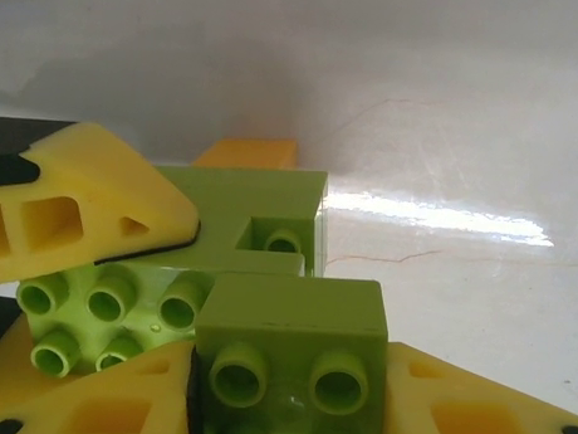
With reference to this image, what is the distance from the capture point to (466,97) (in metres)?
0.176

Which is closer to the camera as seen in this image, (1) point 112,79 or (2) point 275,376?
(2) point 275,376

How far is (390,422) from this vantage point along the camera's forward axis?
0.069m

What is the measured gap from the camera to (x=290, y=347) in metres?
0.081

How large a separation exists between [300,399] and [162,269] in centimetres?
4.0

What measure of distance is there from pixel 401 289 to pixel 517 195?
61mm

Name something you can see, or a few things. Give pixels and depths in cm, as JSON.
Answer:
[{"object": "square green brick", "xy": [287, 386], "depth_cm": 8.3}, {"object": "orange brick", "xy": [250, 152], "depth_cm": 18.7}]

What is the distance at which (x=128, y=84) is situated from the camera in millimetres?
199

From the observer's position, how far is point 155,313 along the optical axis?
0.108 meters

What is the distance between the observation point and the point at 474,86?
0.174 m

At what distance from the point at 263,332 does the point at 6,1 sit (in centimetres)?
19.0

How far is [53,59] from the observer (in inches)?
7.89

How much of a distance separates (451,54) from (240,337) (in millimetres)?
135

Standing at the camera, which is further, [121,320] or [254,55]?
[254,55]

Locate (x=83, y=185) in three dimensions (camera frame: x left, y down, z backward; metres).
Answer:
(0.040, -0.006, -0.096)

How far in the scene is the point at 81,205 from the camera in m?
0.097

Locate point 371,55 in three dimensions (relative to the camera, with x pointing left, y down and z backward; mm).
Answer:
(-30, -58, -176)

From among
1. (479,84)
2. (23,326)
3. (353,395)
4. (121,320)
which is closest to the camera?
(353,395)
